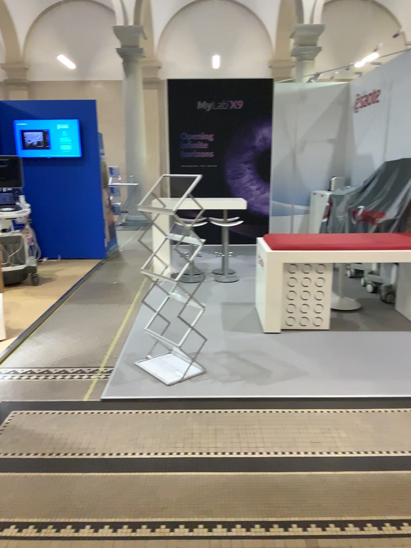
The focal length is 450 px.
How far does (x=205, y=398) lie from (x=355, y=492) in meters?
1.13

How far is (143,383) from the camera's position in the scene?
3.19 metres

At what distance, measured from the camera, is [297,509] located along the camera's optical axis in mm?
2014

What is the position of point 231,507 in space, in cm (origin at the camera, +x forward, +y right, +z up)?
(203, 12, -107)

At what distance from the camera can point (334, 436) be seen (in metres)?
2.55

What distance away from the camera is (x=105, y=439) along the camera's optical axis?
2.53 metres

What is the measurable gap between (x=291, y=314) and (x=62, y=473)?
8.24ft

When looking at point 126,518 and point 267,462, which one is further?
point 267,462

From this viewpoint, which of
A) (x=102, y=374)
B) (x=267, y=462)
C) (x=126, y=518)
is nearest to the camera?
(x=126, y=518)

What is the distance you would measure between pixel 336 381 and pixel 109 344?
1.87 m

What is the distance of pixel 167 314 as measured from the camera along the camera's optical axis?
12.1 feet

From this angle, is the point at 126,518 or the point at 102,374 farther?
the point at 102,374

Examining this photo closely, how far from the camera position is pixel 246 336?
4020 millimetres

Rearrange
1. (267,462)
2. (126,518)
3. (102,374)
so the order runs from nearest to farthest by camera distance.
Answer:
(126,518), (267,462), (102,374)

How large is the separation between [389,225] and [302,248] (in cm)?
131

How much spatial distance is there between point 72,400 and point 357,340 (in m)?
2.39

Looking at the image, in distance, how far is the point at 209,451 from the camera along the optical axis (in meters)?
2.41

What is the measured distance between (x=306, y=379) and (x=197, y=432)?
101 cm

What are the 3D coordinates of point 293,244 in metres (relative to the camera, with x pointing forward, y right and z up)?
(4.09, 0.80, 0.22)

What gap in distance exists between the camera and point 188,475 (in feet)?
7.32

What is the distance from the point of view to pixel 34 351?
147 inches

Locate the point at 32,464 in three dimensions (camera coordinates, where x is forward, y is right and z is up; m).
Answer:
(2.32, -0.88, -1.00)
